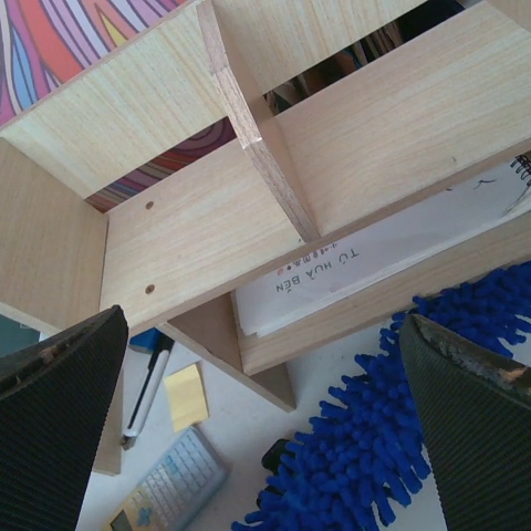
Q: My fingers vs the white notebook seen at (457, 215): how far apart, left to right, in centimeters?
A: Right by 16.0 centimeters.
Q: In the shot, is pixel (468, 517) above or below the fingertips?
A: Below.
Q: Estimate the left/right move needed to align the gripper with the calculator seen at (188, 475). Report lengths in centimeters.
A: Left by 8.9 centimeters.
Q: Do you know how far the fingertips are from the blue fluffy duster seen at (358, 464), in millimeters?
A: 186 millimeters.
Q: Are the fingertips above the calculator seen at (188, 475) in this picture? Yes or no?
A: Yes.
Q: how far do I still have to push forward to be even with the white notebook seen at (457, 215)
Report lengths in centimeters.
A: 19.2 centimeters.
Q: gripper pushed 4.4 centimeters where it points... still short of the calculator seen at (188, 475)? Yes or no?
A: Yes.
